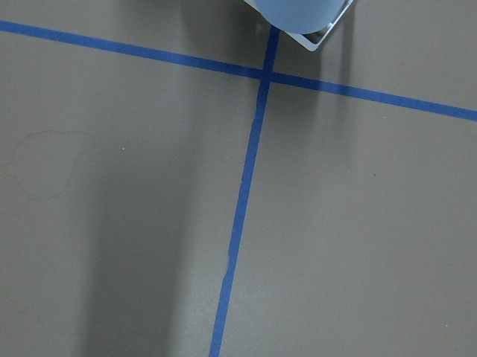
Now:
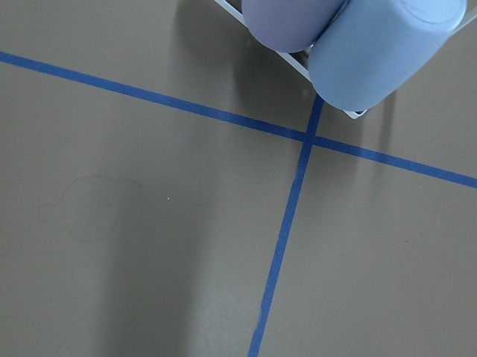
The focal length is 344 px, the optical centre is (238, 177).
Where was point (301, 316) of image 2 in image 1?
[271, 260]
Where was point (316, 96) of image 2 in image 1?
[270, 29]
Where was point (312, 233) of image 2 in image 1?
[276, 173]
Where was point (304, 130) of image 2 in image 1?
[260, 67]
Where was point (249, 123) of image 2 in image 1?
[202, 63]
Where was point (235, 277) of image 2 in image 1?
[200, 225]
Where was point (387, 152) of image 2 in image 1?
[349, 83]
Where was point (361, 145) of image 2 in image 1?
[321, 78]
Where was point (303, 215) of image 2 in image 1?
[266, 156]
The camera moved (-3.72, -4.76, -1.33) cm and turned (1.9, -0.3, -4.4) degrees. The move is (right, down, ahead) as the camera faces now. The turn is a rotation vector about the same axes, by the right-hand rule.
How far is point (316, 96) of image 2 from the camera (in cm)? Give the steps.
Same point in image 1: (270, 29)
Lens distortion: small
With the camera's turn undone = (270, 29) rotated by (-1.9, 0.3, 4.4) degrees = (282, 45)
Parallax in y = 45 - 96 = -51 px
Pixels from centre = 45 - 177 = -132 px
Depth = (focal length * move down - pixels from centre * move ahead) / parallax = (344 * (-4.76) - (-132) * (-1.33)) / (-51) = (-1637.44 - 175.56) / (-51) = -1813 / (-51) = 35.5 cm
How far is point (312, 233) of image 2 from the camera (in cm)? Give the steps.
Same point in image 1: (276, 173)
Lens distortion: small
With the camera's turn undone = (276, 173) rotated by (-1.9, 0.3, 4.4) degrees = (278, 187)
Parallax in y = 187 - 233 = -46 px
Pixels from centre = 187 - 177 = 10 px
Depth = (focal length * move down - pixels from centre * move ahead) / parallax = (344 * (-4.76) - 10 * (-1.33)) / (-46) = (-1637.44 - (-13.3)) / (-46) = -1624.14 / (-46) = 35.3 cm
